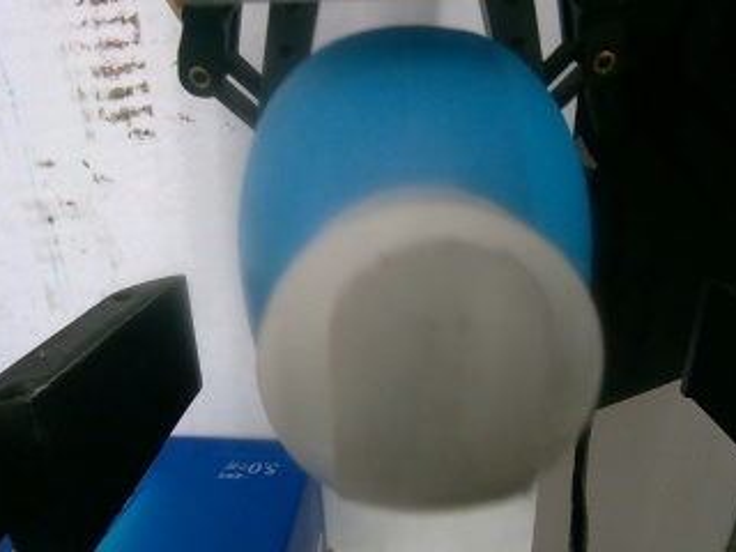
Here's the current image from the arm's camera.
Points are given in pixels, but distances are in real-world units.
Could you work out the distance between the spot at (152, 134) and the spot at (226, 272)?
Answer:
3.3 inches
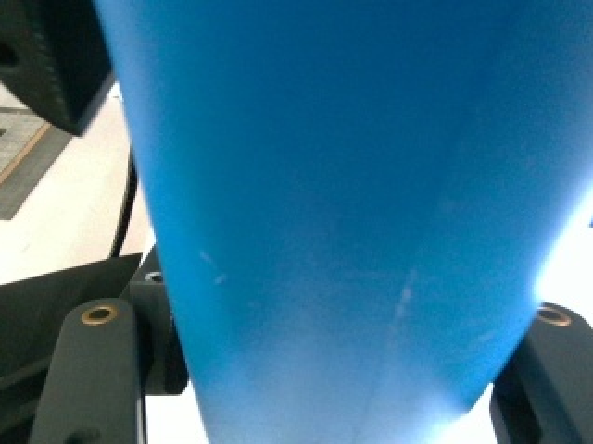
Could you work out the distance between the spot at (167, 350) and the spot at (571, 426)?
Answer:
2.5 inches
